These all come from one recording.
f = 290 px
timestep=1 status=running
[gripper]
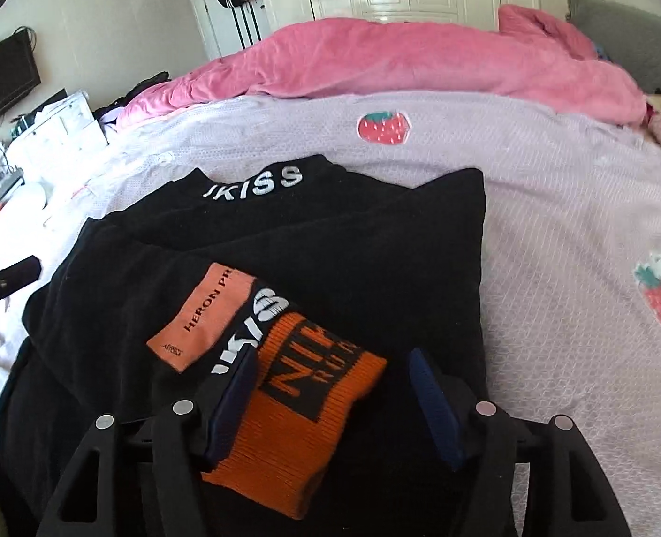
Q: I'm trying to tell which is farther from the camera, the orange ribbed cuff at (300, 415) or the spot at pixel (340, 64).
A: spot at pixel (340, 64)
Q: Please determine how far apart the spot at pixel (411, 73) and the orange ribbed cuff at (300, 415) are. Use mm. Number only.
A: 412
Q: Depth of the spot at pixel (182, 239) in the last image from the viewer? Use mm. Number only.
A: 207
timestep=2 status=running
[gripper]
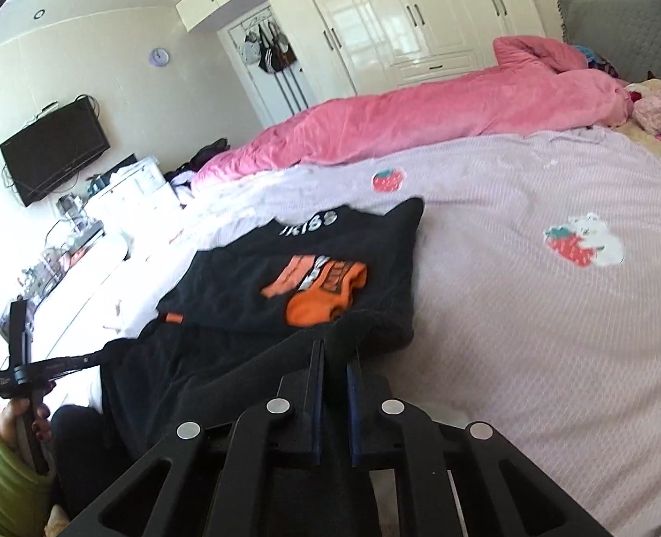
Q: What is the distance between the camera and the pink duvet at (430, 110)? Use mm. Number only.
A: 475
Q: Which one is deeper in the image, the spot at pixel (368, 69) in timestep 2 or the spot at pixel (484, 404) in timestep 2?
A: spot at pixel (368, 69) in timestep 2
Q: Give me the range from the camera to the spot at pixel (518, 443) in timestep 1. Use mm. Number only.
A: 57
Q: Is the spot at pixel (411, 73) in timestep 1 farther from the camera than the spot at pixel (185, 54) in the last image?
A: No
